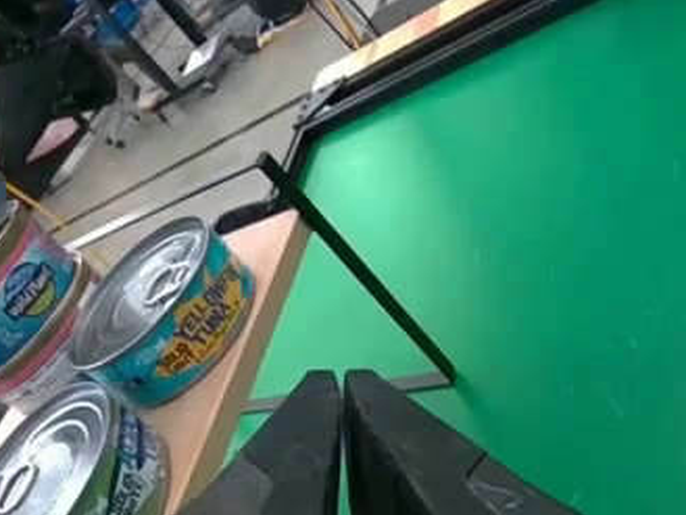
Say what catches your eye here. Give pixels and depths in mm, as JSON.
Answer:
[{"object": "shelf", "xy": [263, 301], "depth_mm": 287}]

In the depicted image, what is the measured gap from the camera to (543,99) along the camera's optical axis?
0.54m

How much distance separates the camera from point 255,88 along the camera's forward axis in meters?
3.88

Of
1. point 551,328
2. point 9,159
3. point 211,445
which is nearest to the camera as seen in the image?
point 211,445

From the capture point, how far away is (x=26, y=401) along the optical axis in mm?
310

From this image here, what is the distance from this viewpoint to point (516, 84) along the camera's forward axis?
1.911ft

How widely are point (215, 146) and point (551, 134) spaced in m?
3.30

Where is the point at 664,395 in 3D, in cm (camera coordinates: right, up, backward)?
(14.6, -6.3, -32.0)

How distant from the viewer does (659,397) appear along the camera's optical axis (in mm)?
321

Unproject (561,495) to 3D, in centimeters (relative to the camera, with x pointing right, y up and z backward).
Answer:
(9.9, -10.9, -31.5)

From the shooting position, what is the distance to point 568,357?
1.198 feet

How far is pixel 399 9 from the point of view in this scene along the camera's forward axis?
3.19 metres

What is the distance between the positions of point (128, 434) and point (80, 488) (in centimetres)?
2.8

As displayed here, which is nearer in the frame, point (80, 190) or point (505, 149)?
point (505, 149)

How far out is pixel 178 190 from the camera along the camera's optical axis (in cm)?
354.6

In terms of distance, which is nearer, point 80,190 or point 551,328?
point 551,328

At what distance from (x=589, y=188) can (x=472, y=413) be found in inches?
6.63

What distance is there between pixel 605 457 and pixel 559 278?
12.0 cm
